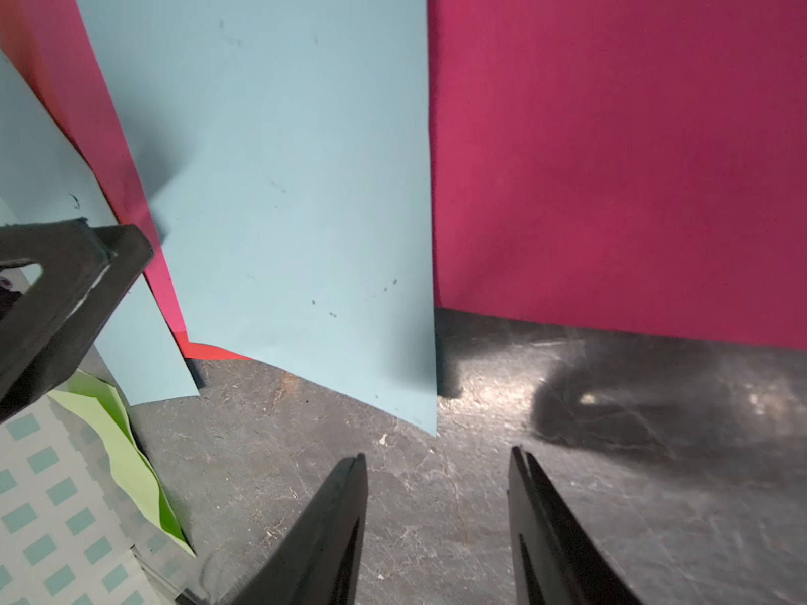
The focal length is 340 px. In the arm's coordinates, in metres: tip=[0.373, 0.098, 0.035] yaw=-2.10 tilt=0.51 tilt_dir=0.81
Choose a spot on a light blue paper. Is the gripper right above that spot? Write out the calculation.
Light blue paper: pixel (273, 99)
Going straight down, the gripper lands at: (468, 428)
Offset right in the picture ≈ -0.068 m
Offset up in the picture ≈ 0.096 m
Picture right, in the arm's axes = (cos(yaw), sin(yaw)) = (cos(-2.10), sin(-2.10)) = (-0.505, -0.863)
Picture up, in the arm's axes = (-sin(yaw), cos(yaw)) = (0.863, -0.505)
Move = offset right * picture right + offset up * picture up = -0.068 * (-0.505, -0.863) + 0.096 * (0.863, -0.505) = (0.117, 0.010) m
Target = tip + move = (0.373, 0.098) + (0.117, 0.010) = (0.490, 0.108) m
Length of the move = sqrt(0.117^2 + 0.010^2) = 0.117 m
Lined up (within 0.02 m)? 0.117 >= 0.02, so no
